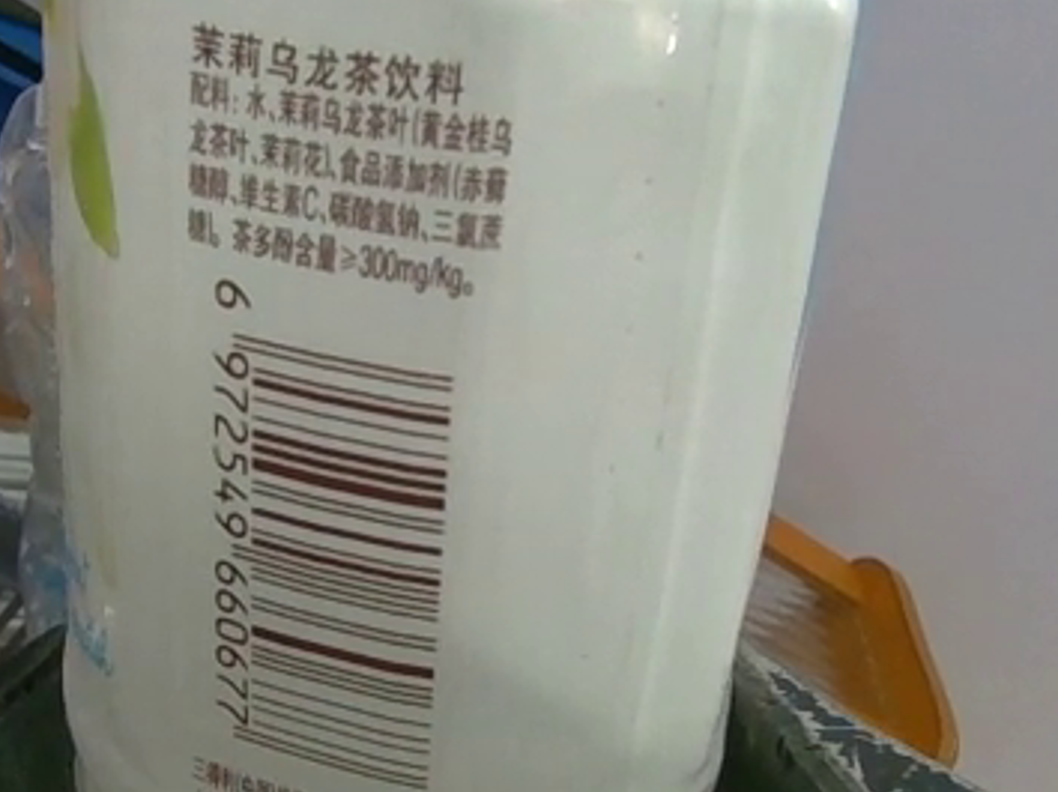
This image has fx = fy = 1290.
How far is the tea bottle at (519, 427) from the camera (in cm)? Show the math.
Actual span ≈ 5.8 cm
Opposite edges: (64, 427), (784, 427)
Apparent span = 784 - 64 = 720 px
Distance from the camera = focal length * actual span / apparent span = 1290 * 5.8 / 720 = 10.4 cm
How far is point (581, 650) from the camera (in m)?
0.10
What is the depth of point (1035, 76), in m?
0.45
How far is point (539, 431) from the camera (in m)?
0.10
